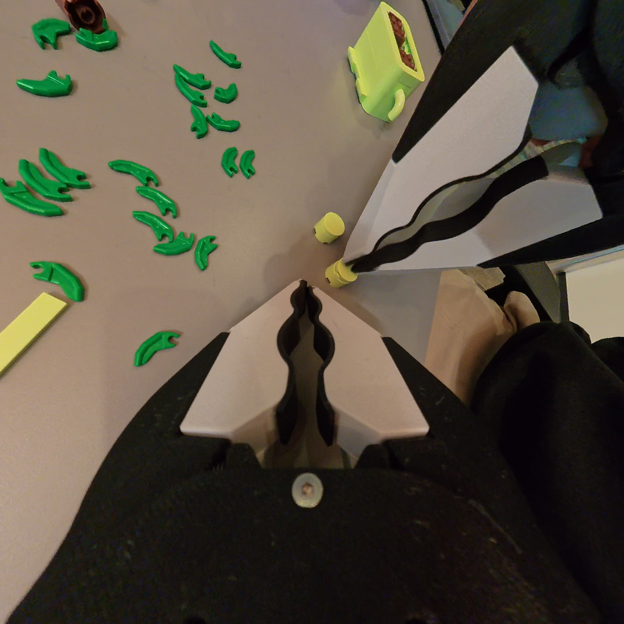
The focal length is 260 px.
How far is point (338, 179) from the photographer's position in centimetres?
19.6

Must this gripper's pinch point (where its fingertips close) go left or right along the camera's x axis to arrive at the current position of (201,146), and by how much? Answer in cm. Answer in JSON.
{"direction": "left", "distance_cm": 6.1}

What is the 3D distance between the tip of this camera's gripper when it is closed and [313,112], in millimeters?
144

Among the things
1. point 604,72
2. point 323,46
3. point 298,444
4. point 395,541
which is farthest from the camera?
point 323,46

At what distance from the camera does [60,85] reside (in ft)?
0.370

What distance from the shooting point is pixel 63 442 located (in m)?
0.092

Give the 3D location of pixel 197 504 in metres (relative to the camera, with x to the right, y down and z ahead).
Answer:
(-0.021, 0.035, 0.048)

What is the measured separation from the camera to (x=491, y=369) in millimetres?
258

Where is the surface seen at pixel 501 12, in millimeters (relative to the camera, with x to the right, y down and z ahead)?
(48, -76, 67)

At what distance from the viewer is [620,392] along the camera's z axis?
184 mm

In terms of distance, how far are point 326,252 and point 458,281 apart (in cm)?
23.9

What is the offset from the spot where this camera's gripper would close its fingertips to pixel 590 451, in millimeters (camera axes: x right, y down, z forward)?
(186, 108, 22)

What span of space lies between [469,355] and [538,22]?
0.296m

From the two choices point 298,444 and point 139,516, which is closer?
point 139,516

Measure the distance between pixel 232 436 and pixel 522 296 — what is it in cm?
45.1

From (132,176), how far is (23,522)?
136 mm

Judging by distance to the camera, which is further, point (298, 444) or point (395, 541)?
point (298, 444)

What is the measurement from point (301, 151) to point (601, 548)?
1.010ft

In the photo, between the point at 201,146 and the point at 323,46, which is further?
the point at 323,46

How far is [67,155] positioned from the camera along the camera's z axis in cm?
11.1

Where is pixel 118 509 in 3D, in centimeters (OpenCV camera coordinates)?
(-3.8, 3.8, 5.1)

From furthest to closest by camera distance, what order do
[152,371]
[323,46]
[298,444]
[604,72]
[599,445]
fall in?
[323,46] > [599,445] > [298,444] > [152,371] > [604,72]

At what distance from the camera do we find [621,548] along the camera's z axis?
0.149 m

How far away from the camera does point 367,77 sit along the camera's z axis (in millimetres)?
225

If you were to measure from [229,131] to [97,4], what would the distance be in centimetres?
6.9

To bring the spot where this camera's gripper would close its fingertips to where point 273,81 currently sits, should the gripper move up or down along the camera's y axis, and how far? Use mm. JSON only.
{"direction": "up", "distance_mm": 147}

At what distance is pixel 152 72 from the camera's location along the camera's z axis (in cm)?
13.9
